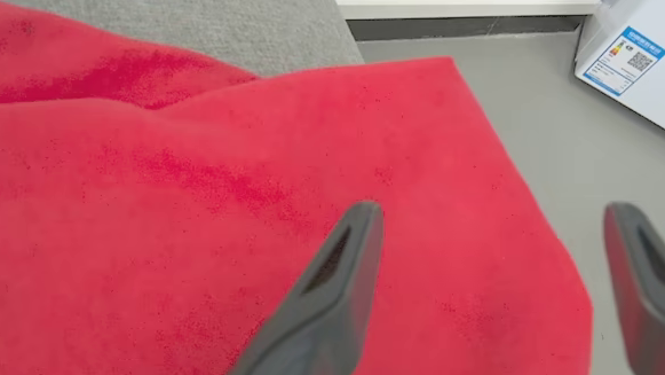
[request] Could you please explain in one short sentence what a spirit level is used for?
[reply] A spirit level is used to check whether a surface is horizontal or vertical.
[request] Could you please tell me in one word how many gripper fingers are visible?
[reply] Two
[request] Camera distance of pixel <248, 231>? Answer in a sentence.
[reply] The distance from the camera to pixel <248, 231> comes out to 14.8 cm.
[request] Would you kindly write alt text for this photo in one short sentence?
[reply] A red cloth lies partly over a grey surface, seen between the fingers of a gripper.
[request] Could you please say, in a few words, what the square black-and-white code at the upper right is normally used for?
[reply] Scanning to get information
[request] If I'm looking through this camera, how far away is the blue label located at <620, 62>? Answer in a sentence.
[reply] Measured from the camera, the blue label located at <620, 62> is 73.1 cm away.
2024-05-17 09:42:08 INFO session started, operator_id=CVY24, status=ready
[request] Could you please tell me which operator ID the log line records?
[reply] CVY24
